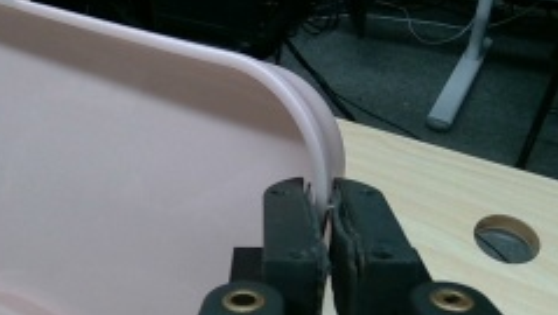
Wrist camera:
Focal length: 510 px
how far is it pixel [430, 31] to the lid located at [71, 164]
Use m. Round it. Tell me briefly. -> Roughly 1.88 m in a straight line.
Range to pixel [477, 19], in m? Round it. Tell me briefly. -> I'd say 1.59 m.
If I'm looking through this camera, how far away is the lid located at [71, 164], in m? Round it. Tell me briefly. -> I'd estimate 0.18 m.
